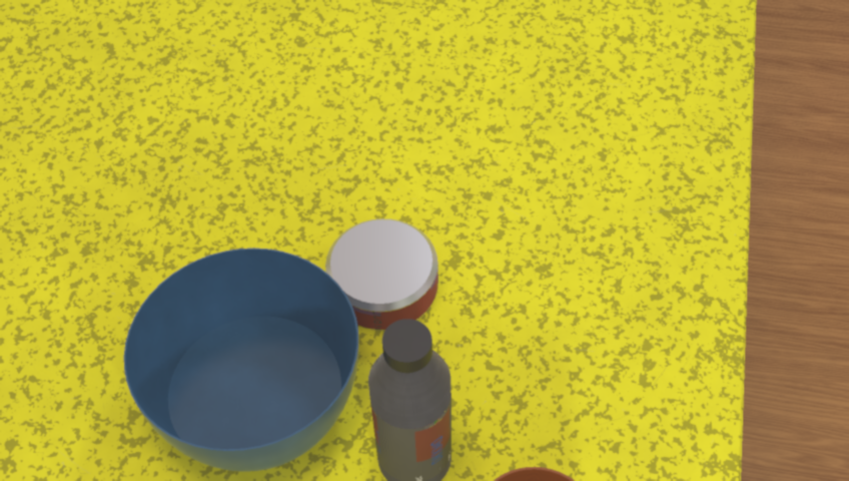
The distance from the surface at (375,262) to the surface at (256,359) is 114 millimetres.
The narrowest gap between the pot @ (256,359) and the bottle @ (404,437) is 22 millimetres.
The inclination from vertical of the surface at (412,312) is 0°.
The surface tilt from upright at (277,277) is 12°.
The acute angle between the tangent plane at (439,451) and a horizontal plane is 90°.
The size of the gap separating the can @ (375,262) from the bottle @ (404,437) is 78 millimetres.
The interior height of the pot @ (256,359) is 66 millimetres.
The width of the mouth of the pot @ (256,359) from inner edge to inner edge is 158 millimetres.
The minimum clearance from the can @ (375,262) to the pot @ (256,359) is 13 millimetres.
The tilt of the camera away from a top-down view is 36°.
